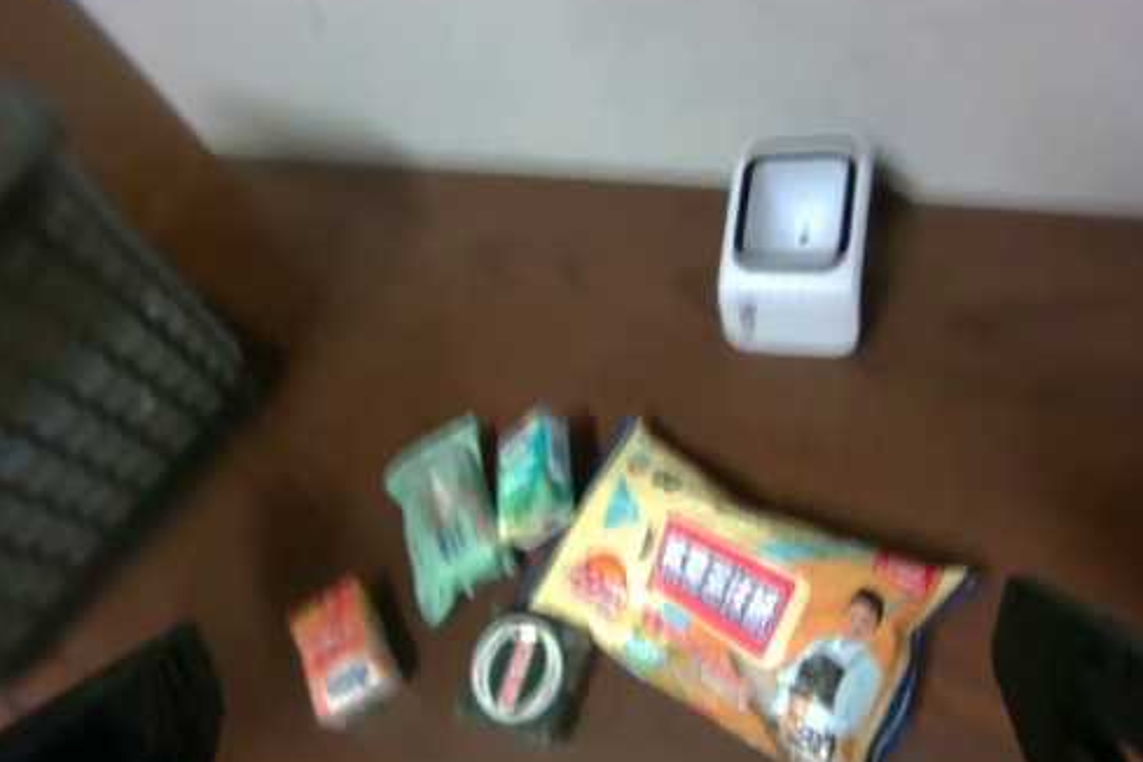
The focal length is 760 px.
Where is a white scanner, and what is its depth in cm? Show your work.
Location: (805, 176)
Edge pixels: (784, 354), (803, 135)
Size in pixels = sqrt((803 - 784)**2 + (354 - 135)**2) = 220 px
Real size ~ 14.4 cm
Distance from the camera = focal length * real size / size in pixels = 760 * 14.4 / 220 = 49.7 cm
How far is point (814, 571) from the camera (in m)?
0.381
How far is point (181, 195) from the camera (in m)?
0.911
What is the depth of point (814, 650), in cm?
36.6
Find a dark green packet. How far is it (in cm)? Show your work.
Location: (529, 664)
Edge pixels: (509, 729), (546, 618)
Size in pixels = sqrt((546 - 509)**2 + (729 - 618)**2) = 117 px
Real size ~ 6.3 cm
Distance from the camera = focal length * real size / size in pixels = 760 * 6.3 / 117 = 40.9 cm
